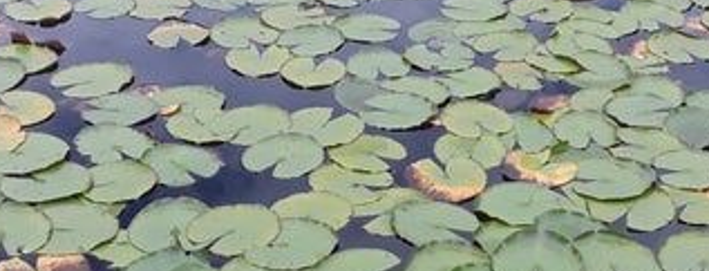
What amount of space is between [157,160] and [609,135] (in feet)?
4.00

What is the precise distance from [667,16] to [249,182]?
1670mm

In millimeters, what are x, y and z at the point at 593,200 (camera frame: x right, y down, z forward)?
(606, 164, 2648)

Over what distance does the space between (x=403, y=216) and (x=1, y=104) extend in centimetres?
123

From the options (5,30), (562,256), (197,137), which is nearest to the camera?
(562,256)

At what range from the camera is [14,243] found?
2.51m

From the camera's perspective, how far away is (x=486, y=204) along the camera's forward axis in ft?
8.59

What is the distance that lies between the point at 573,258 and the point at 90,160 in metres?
1.27

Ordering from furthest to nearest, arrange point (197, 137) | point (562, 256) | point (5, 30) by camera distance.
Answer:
point (5, 30) → point (197, 137) → point (562, 256)

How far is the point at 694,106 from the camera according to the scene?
9.92 ft

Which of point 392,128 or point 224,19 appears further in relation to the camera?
point 224,19

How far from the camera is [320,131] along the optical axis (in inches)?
115

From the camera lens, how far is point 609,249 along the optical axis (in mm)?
2468

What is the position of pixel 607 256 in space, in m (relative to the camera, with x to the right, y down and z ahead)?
(0.59, 0.28, 2.45)

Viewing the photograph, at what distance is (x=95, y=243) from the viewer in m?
2.50

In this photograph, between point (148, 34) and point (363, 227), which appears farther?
point (148, 34)

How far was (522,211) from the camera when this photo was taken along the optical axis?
2.60m

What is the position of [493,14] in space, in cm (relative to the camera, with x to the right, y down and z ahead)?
(47, -41, 356)

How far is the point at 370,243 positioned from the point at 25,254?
2.59 ft

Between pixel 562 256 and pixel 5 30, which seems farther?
pixel 5 30

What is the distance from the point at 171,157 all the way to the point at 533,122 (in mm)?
998

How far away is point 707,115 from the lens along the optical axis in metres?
2.97

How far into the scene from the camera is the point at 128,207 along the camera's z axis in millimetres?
2645
